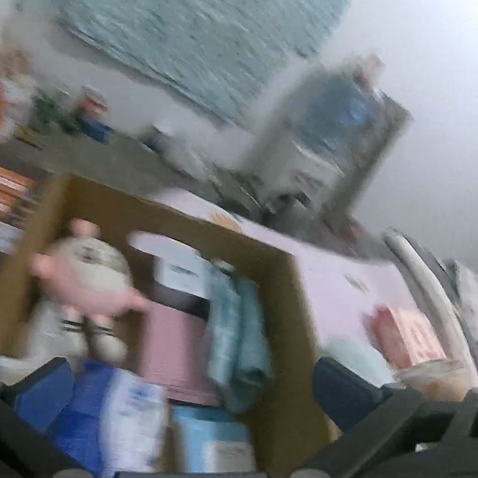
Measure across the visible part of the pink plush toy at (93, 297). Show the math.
Physical size ≈ 13.2 cm
Endpoints: (64, 238), (124, 357)
Apparent size = √((124 − 64)² + (357 − 238)²) = 133 px
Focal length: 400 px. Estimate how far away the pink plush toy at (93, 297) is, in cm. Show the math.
Depth = focal length × physical size ÷ apparent size = 400 × 13.2 ÷ 133 = 39.7 cm
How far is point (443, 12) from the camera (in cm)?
140.4
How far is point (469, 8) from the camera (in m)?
1.362
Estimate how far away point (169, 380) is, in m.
0.375
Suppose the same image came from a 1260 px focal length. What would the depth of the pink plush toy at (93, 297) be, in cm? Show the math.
Depth = focal length × physical size ÷ apparent size = 1260 × 13.2 ÷ 133 = 125.1 cm
